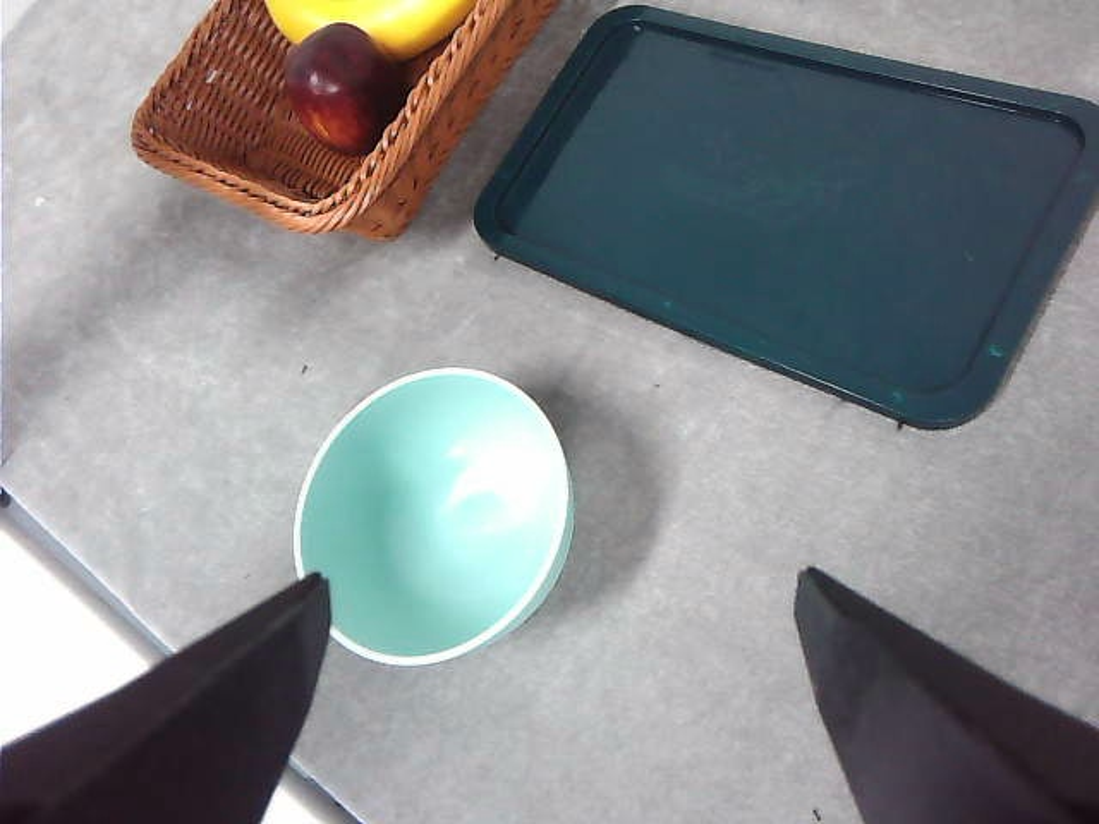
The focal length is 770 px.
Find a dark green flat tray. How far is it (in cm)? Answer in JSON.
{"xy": [799, 206], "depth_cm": 36.1}
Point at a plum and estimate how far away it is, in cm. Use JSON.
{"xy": [340, 83], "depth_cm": 41.0}
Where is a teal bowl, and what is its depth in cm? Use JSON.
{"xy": [433, 514], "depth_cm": 36.4}
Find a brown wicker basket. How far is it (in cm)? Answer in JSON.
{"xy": [242, 138], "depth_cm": 49.0}
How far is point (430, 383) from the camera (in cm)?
33.0
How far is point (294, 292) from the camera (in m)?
0.45
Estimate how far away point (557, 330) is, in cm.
38.4
